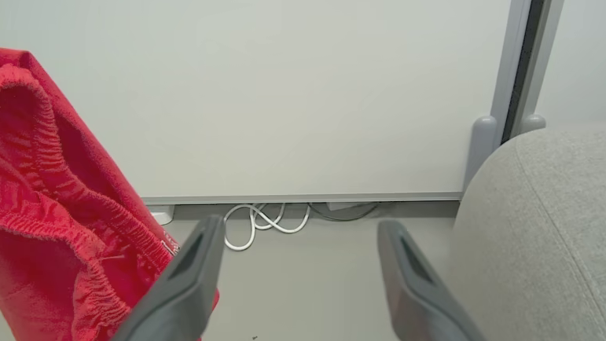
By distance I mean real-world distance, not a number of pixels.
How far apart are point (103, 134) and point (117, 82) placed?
0.415ft

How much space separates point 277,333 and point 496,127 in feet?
1.717

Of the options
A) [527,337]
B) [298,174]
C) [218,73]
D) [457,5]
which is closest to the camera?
[527,337]

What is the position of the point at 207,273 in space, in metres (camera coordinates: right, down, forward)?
(-0.022, 0.023, 0.086)

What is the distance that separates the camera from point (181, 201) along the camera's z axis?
85.1 cm

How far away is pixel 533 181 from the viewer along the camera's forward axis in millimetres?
343

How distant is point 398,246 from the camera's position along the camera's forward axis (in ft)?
0.293

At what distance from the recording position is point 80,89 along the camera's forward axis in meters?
0.736

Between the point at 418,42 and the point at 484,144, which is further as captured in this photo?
the point at 484,144

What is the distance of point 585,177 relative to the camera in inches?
12.37

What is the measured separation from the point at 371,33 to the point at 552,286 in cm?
48.2

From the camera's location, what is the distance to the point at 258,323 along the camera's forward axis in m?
0.626

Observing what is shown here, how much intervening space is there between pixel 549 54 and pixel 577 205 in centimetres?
42.2

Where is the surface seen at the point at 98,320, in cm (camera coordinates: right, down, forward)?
(-10.7, 7.8, 19.2)

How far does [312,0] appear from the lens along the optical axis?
61.5 cm

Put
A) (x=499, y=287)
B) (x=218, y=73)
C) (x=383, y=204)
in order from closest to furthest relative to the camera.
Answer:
(x=499, y=287)
(x=218, y=73)
(x=383, y=204)

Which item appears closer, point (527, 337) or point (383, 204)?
point (527, 337)

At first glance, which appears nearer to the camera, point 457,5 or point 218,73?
point 457,5

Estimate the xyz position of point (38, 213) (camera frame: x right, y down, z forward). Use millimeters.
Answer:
(-127, 20, 181)

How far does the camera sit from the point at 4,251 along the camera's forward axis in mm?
182

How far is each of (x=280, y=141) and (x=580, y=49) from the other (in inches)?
20.30

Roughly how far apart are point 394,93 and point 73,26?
563 mm

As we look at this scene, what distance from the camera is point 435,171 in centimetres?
74.7
